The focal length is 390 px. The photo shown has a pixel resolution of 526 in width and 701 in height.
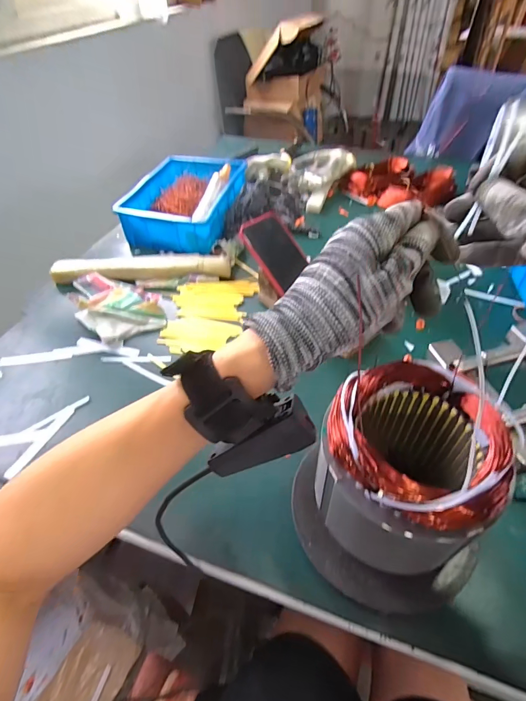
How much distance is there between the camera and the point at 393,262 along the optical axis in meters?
0.210

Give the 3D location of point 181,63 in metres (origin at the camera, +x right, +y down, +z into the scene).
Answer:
(-0.308, -1.085, 1.463)

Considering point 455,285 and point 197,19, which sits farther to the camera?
point 197,19

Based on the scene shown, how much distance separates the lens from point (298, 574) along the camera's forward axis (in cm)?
40.1

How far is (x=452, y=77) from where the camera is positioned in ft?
3.313

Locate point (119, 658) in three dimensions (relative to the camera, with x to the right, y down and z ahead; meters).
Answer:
(-0.244, 0.521, 0.655)

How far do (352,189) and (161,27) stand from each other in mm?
1004

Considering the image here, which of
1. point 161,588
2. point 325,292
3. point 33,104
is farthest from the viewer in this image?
point 33,104

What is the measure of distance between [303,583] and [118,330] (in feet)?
1.463

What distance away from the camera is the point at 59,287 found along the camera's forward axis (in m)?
0.732

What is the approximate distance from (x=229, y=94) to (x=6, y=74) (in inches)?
37.32

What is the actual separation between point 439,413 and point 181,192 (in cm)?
70.5

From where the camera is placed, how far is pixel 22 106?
112.7 cm

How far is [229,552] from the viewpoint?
41.0 cm

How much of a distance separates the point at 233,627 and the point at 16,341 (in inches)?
32.90

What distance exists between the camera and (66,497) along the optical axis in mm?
219

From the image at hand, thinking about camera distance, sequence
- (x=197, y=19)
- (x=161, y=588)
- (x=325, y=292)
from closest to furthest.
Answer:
(x=325, y=292) < (x=161, y=588) < (x=197, y=19)

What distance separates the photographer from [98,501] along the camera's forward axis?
23.0cm

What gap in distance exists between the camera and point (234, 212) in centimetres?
81.4

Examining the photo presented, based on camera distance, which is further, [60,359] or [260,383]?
[60,359]

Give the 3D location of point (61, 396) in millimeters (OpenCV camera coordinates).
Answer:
(-289, 67, 555)

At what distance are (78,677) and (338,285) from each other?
820 mm
